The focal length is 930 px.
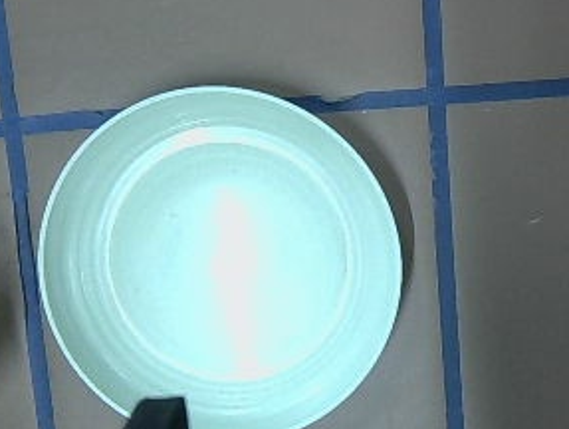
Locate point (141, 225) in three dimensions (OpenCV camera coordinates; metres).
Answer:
(-0.079, 0.006, 0.531)

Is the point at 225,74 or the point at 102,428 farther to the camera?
the point at 102,428

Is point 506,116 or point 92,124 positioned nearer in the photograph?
point 506,116

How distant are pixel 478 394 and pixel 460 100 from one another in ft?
0.55

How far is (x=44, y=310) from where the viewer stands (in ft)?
1.73

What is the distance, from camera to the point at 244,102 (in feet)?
1.63

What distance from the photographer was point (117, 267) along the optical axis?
53.6 centimetres

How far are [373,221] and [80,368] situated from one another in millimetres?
181

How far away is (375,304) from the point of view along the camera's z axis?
1.677ft

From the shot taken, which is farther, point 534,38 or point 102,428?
point 102,428

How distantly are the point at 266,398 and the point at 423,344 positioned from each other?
94mm

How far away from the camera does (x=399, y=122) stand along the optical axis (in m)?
0.51

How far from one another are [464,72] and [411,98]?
3.2cm

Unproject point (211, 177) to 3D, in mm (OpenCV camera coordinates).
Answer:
(-40, -20, 521)

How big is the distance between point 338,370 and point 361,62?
0.562 ft

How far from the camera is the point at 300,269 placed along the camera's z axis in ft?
1.72

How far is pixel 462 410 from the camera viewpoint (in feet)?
1.74

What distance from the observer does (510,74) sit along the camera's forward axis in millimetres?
494

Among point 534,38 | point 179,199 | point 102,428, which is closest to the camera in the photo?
point 534,38

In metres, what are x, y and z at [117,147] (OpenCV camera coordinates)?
(-0.089, -0.036, 0.515)

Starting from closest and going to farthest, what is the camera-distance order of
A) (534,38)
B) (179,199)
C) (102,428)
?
(534,38), (179,199), (102,428)

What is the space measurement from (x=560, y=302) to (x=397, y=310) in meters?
0.09

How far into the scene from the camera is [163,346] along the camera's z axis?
541 millimetres
